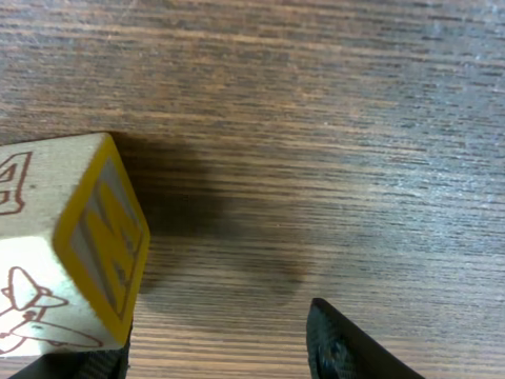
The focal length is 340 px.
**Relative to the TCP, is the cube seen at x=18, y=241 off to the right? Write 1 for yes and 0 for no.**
0

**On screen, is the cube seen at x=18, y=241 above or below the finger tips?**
above

